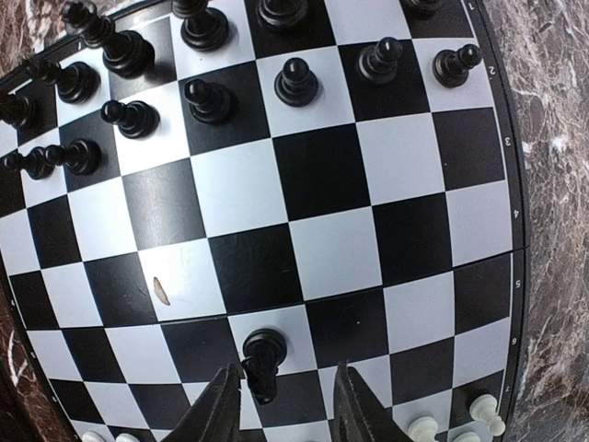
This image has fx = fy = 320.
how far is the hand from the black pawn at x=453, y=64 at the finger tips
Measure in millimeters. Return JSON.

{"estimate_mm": 128}

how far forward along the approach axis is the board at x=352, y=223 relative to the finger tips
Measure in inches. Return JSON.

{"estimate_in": 1.7}

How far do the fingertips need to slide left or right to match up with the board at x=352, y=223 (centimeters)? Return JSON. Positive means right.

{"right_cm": 2.4}

